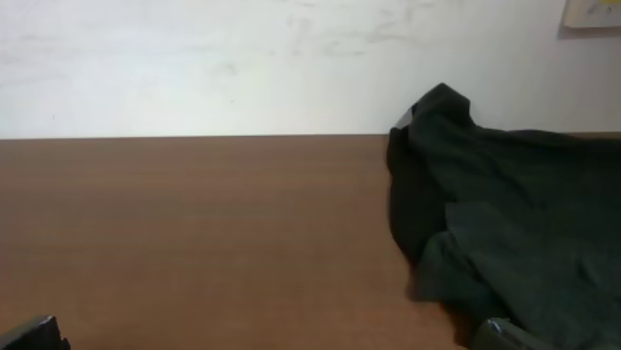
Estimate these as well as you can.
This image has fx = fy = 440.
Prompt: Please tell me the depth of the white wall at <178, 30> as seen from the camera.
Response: Approximately 55.5 cm

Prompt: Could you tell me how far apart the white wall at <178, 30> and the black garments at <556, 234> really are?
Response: Approximately 47.4 cm

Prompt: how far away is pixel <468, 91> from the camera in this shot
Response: Approximately 61.0 cm

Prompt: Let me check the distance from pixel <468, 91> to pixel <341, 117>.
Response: Approximately 17.1 cm

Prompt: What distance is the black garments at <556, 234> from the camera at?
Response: Approximately 38.4 cm

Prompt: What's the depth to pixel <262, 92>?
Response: Approximately 60.0 cm

